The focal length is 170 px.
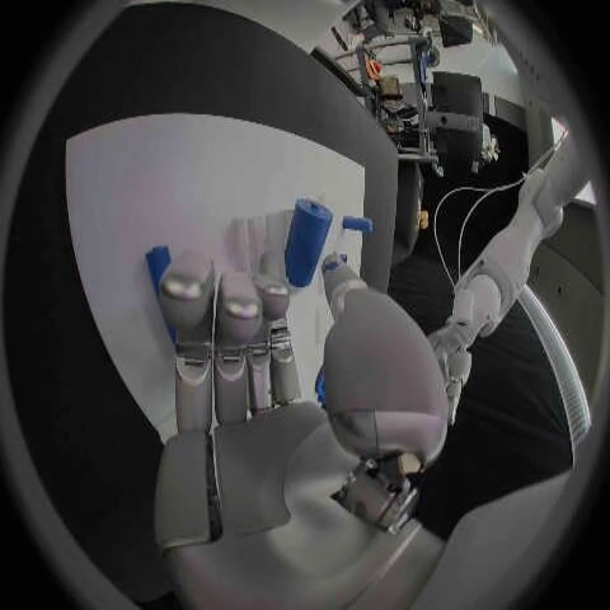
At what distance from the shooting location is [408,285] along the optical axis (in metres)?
1.834

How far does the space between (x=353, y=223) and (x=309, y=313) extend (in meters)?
0.124

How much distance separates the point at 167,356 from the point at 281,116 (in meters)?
0.195

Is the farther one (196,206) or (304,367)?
(304,367)

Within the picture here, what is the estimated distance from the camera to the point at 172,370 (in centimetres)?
10.5

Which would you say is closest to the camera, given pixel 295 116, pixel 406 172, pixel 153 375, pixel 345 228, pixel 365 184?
pixel 153 375

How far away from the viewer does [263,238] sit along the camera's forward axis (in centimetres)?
14.5

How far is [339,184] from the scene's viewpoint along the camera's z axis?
0.221 m

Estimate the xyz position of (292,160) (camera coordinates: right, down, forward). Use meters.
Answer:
(-0.007, -0.115, 0.148)

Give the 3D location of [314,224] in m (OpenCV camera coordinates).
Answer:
(0.012, -0.051, 0.130)

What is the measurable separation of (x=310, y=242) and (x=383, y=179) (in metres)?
0.400

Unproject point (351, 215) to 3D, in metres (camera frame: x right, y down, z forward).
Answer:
(0.087, -0.120, 0.265)

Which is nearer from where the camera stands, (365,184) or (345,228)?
(345,228)

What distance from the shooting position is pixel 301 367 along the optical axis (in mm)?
246

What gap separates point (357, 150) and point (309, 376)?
1.087ft

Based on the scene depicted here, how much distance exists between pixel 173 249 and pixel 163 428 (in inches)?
4.66

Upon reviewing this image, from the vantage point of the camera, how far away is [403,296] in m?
1.663

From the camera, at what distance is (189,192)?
0.294 ft

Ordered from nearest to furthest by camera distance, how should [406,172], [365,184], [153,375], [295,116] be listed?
[153,375] → [295,116] → [365,184] → [406,172]

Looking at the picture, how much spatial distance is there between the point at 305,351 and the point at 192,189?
207mm

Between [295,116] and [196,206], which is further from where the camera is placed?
[295,116]

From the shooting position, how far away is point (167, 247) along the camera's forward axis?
0.281 feet

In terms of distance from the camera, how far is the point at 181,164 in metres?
0.080
